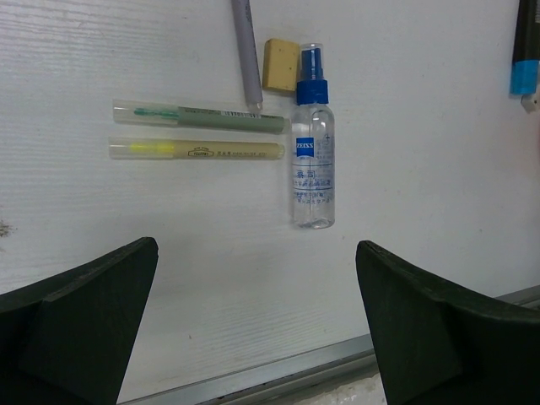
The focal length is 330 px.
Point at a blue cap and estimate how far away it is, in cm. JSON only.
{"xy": [312, 88], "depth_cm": 22.8}
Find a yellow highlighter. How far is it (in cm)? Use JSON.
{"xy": [122, 148], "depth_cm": 20.4}
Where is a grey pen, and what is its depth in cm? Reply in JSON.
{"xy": [246, 40], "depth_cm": 21.8}
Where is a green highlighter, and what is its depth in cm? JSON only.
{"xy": [126, 111], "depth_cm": 20.1}
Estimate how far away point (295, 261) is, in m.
0.276
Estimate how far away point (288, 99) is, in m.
0.246
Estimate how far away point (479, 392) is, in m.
0.066
